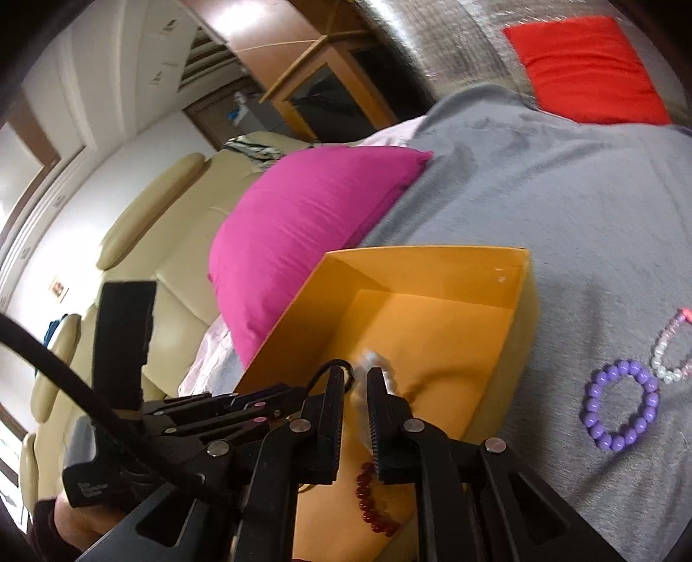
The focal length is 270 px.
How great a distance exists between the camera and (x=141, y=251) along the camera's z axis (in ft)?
1.990

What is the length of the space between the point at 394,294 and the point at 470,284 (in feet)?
0.307

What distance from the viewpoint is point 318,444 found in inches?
3.00

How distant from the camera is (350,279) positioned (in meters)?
0.290

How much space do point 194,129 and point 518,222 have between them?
4845 millimetres

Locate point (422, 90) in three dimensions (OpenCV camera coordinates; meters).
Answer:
(0.260, -0.766, 0.698)

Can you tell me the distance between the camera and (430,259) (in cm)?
18.7

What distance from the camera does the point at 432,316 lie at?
218mm

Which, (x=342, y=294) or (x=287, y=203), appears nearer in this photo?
(x=342, y=294)

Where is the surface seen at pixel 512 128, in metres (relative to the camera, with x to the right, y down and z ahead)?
(0.273, -0.296, 0.312)

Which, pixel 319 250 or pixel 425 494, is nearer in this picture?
pixel 425 494

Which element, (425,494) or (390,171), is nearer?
(425,494)

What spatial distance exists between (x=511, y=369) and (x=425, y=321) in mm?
106

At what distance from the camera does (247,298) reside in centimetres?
32.4

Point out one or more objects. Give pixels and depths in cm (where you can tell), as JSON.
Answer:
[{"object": "purple bead bracelet", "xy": [619, 407]}, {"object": "blanket", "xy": [562, 195], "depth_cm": 21.1}]

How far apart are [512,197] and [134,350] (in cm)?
37.0

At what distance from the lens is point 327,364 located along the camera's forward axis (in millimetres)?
258

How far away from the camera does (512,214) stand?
24.5 cm
